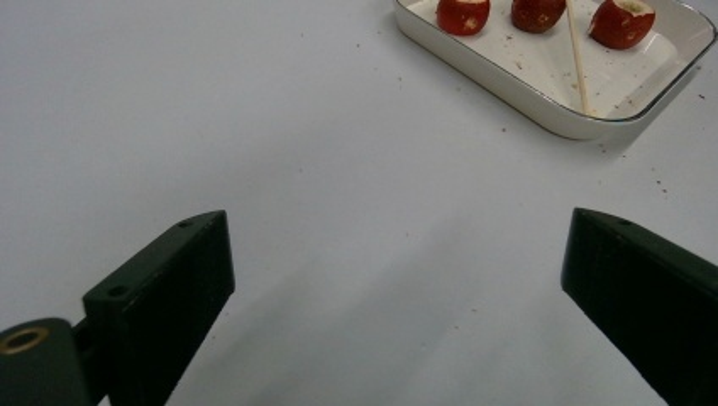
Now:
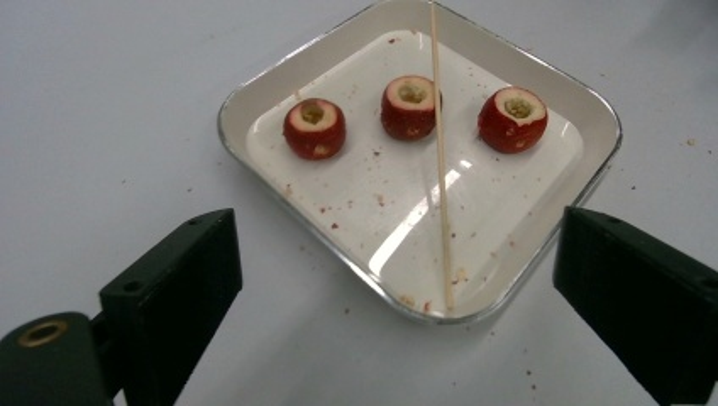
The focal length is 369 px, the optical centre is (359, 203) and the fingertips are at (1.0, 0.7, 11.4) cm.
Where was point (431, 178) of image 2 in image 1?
[557, 57]
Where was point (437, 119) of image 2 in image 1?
[566, 8]
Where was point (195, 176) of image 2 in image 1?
[361, 37]
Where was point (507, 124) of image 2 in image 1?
[623, 15]
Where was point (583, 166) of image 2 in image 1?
[680, 62]
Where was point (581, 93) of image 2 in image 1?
[676, 8]
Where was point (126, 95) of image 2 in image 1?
out of view
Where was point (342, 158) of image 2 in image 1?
[482, 37]
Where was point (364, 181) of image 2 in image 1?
[503, 53]
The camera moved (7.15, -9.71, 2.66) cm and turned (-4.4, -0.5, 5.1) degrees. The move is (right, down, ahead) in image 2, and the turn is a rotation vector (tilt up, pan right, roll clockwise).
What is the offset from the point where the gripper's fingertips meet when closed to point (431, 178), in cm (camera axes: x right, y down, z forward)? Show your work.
Same point in image 1: (557, 57)
Lens distortion: small
Without the rotation = (557, 57) rotated by (4.4, 0.5, -5.1) degrees = (553, 4)
Parallax in y = 4 - 178 = -174 px
Pixels from centre = 4 - 203 = -199 px
Depth = (focal length × move down - pixels from centre × move ahead) / parallax = (369 × (-9.71) - (-199) × 2.66) / (-174) = (-3582.99 - (-529.34)) / (-174) = -3053.65 / (-174) = 17.5 cm
Right of the camera = (x - centre x) × depth / focal length = (431 - 359) × 17.5 / 369 = 3.4 cm
Down from the camera = (y - centre y) × depth / focal length = (178 - 203) × 17.5 / 369 = -1.2 cm
From the fingertips = (right, down, depth) - fingertips = (3.4, -1.2, 17.5) - (1.0, 0.7, 11.4) = (2.4, -1.9, 6.1) cm
Between the fingers? no
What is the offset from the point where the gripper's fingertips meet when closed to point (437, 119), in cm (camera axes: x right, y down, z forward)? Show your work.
Same point in image 1: (566, 8)
Lens distortion: small
Without the rotation = (566, 8) rotated by (4.4, 0.5, -5.1) degrees = (560, -50)
Parallax in y = -50 - 119 = -169 px
Pixels from centre = -50 - 203 = -253 px
Depth = (focal length × move down - pixels from centre × move ahead) / parallax = (369 × (-9.71) - (-253) × 2.66) / (-169) = (-3582.99 - (-672.98)) / (-169) = -2910.01 / (-169) = 17.2 cm
Right of the camera = (x - centre x) × depth / focal length = (437 - 359) × 17.2 / 369 = 3.6 cm
Down from the camera = (y - centre y) × depth / focal length = (119 - 203) × 17.2 / 369 = -3.9 cm
From the fingertips = (right, down, depth) - fingertips = (3.6, -3.9, 17.2) - (1.0, 0.7, 11.4) = (2.6, -4.6, 5.8) cm
Between the fingers? no
